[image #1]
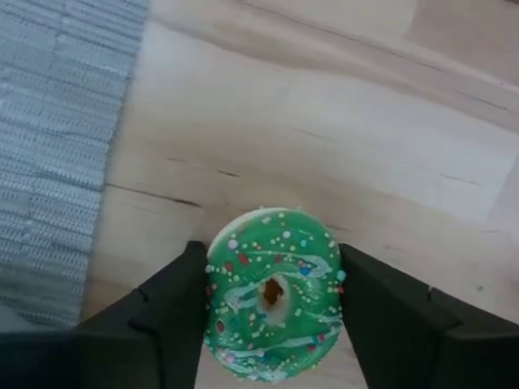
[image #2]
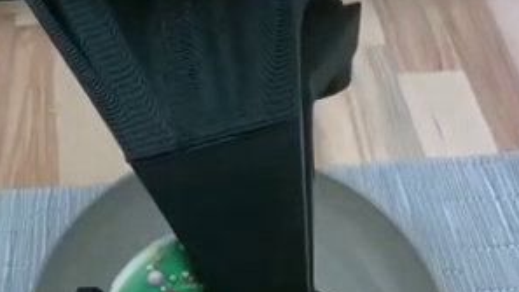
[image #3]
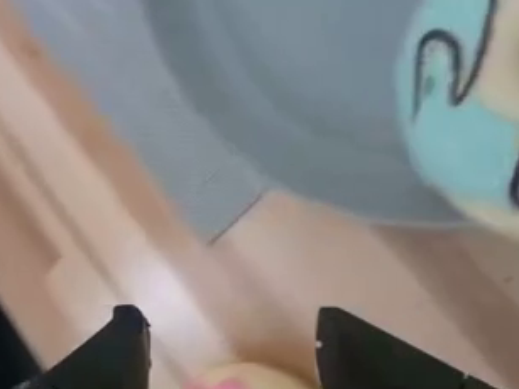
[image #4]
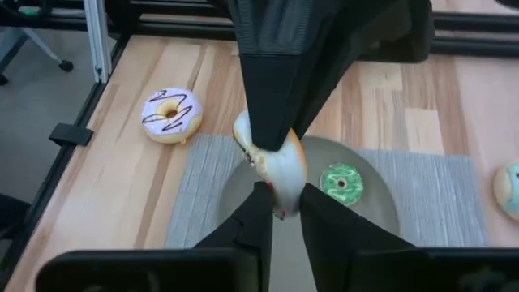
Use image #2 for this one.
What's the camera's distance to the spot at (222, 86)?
I'd estimate 3.6 inches.
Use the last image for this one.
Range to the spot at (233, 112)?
It's roughly 14.9 inches from the lens.
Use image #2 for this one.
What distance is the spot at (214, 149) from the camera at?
About 3.5 inches from the camera.
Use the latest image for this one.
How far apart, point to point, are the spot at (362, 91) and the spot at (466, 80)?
Approximately 6.2 inches.
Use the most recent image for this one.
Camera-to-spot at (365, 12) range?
3.9 inches or so.
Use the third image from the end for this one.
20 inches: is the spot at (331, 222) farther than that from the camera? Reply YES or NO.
NO.
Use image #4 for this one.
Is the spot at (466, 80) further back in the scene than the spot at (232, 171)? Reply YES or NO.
YES.
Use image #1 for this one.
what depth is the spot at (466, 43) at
That's 4.3 inches.
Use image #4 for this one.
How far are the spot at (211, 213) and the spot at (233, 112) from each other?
Looks like 5.7 inches.
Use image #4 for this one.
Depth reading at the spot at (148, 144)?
Somewhere near 14.3 inches.
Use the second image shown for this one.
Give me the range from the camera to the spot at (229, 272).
Estimated at 3.6 inches.
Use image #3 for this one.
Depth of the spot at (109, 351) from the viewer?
3.1 inches from the camera.
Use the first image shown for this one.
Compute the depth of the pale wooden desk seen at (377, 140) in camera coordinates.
Its depth is about 4.4 inches.
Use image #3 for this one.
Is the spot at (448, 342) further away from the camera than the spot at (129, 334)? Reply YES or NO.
YES.
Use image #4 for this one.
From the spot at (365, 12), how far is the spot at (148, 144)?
I get 13.0 inches.
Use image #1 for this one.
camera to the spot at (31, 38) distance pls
It's about 3.5 inches away.
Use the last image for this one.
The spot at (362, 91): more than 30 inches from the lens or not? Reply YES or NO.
NO.
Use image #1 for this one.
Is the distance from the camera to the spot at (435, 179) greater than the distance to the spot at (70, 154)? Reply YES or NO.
YES.
